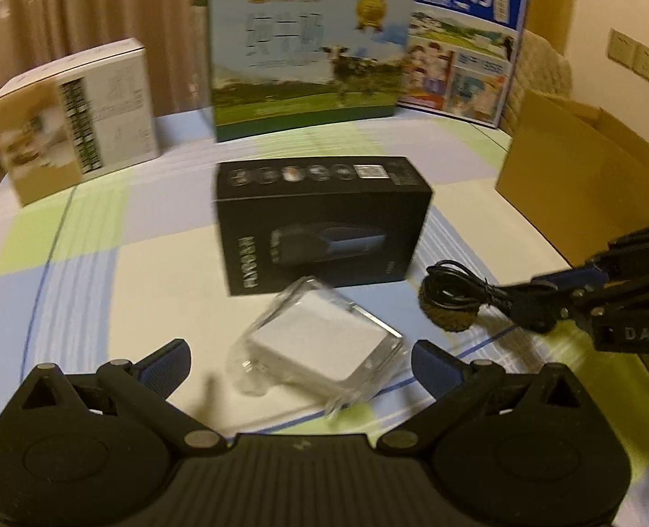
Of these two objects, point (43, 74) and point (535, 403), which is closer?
point (535, 403)

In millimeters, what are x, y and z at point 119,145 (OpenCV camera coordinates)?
(-223, -130, 305)

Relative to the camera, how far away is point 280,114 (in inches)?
15.40

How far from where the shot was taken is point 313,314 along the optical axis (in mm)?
179

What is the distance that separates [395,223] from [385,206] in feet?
0.048

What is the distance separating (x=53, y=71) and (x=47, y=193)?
0.138 m

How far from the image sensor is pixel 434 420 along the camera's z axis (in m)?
0.068

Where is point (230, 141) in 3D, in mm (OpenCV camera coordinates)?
(-112, -148, 380)

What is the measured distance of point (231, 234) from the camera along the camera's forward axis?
185mm

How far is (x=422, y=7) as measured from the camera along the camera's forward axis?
1.285ft

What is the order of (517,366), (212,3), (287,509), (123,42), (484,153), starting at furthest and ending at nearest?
(484,153)
(123,42)
(212,3)
(517,366)
(287,509)

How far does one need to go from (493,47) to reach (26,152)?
652 millimetres

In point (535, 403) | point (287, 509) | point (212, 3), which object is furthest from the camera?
point (212, 3)

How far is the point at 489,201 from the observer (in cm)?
34.2

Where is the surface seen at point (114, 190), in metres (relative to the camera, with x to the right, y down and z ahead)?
(-0.217, -0.076, 0.297)

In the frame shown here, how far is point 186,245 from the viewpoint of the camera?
253 millimetres

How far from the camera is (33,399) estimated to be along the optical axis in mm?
58

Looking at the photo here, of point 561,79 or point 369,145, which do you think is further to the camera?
point 561,79

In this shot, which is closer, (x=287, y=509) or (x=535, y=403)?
(x=287, y=509)

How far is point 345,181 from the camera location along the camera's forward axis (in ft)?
0.622

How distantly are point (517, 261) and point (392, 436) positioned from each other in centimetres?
27.4

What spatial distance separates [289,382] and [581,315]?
6.50 inches

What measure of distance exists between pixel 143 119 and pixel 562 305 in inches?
15.87
